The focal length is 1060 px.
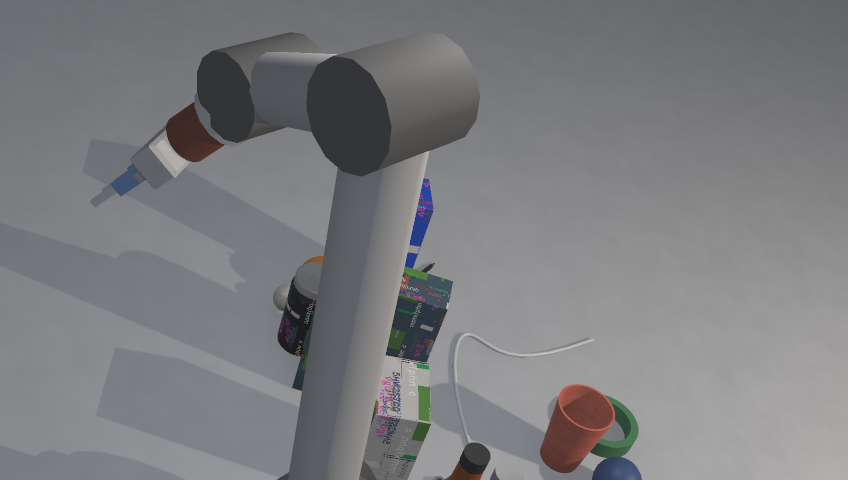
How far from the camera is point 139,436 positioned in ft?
4.31

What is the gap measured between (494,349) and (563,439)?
23.0 cm

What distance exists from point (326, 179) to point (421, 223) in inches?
14.76

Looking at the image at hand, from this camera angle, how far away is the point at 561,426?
1.40 meters

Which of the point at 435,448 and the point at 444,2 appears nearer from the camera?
the point at 435,448

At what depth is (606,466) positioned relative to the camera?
1410 millimetres

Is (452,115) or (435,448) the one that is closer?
(452,115)

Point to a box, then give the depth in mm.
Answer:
(399, 418), 1228 mm

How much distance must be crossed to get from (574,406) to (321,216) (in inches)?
21.18

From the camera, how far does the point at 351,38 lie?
220.5 centimetres

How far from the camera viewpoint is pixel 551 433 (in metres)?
1.43

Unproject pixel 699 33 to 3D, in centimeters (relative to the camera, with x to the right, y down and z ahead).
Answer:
(70.6, -52.9, 270.9)

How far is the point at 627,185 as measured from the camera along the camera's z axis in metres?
2.06

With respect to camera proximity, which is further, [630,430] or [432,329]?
[630,430]

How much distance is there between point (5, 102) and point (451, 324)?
0.82m

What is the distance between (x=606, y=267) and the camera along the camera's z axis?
72.53 inches

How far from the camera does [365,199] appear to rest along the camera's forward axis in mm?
897

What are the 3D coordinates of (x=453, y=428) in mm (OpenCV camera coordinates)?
(41, 261, 1464)
